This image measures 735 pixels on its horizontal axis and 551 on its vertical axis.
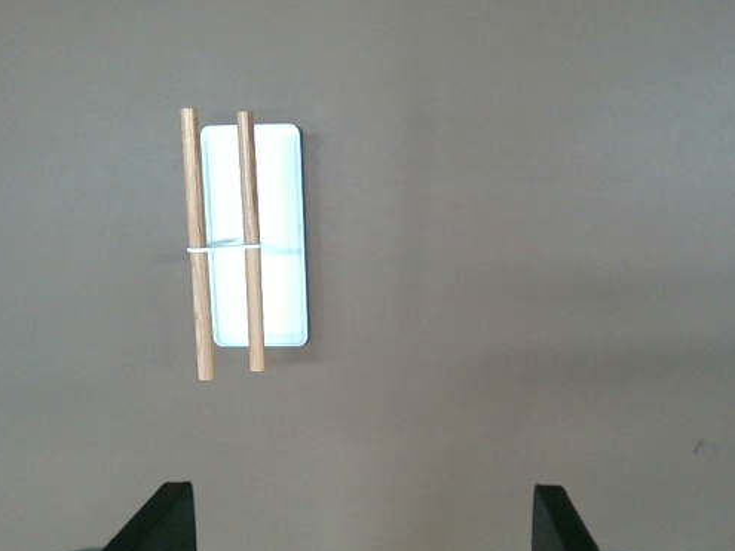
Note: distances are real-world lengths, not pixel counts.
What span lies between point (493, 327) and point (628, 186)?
0.687 ft

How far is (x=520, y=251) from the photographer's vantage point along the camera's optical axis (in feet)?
2.042

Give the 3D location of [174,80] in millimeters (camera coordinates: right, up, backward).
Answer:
(-206, 208, -636)

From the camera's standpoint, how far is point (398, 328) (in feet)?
2.109

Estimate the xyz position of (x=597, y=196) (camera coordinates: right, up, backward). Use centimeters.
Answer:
(24.8, 8.4, -60.9)

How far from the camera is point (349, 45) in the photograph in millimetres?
616

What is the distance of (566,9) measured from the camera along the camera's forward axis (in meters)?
0.593

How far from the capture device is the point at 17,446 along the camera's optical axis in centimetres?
69.7

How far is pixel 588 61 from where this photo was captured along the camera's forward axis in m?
0.596

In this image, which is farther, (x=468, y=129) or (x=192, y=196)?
(x=468, y=129)

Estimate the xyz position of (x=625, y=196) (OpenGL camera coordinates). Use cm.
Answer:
(27.8, 8.5, -60.7)

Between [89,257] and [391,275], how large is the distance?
0.341 meters

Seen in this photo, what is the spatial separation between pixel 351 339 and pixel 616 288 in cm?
29.9

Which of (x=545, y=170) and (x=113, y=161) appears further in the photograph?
(x=113, y=161)

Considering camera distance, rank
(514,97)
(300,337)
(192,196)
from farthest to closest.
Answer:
(300,337)
(514,97)
(192,196)

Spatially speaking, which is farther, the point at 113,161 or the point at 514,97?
the point at 113,161

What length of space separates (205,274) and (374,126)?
24.0cm

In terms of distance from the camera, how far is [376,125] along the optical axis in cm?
62.2

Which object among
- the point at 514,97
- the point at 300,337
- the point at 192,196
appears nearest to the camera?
the point at 192,196

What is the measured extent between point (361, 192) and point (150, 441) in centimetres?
38.3

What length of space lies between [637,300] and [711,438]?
185mm

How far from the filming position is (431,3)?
0.604m

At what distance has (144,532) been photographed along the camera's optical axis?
4.92 inches
